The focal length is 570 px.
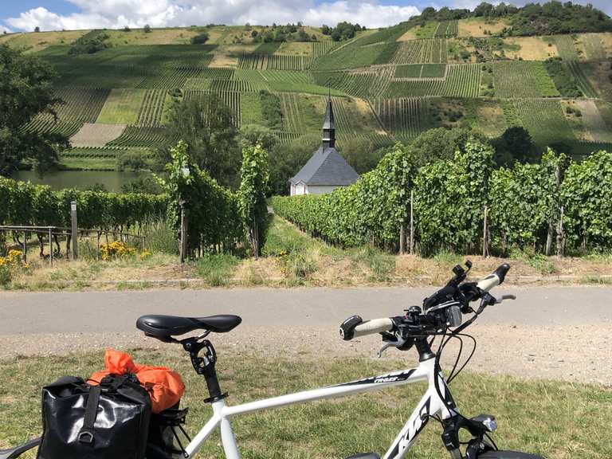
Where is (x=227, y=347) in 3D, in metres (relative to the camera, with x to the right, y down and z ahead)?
(-0.91, 1.37, 6.61)

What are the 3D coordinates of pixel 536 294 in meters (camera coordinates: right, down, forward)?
(3.84, 1.08, 9.46)

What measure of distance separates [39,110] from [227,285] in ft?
163

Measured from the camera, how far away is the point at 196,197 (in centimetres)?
1375

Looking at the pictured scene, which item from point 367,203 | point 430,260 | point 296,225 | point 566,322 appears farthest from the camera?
point 296,225

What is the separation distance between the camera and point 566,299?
360 inches

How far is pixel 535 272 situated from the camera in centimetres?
1091

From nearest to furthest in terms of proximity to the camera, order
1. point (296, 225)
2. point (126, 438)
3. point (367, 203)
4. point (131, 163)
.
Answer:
point (126, 438) → point (367, 203) → point (296, 225) → point (131, 163)

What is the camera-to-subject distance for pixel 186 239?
40.9 feet

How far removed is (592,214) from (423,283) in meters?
5.44

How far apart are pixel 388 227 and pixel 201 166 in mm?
51538

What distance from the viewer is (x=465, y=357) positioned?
6.46 m

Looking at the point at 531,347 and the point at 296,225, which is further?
the point at 296,225

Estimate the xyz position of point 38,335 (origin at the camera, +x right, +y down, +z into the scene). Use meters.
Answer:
(-3.32, 1.31, 7.06)

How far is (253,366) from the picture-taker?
5785 millimetres

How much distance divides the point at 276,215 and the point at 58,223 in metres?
40.2

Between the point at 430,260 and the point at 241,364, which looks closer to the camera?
the point at 241,364

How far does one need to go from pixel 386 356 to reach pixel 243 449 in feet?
8.86

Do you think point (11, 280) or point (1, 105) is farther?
point (1, 105)

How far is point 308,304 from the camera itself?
29.1 feet

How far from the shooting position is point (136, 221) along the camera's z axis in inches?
1169

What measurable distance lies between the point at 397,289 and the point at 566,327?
298cm

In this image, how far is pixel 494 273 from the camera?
2.48 m
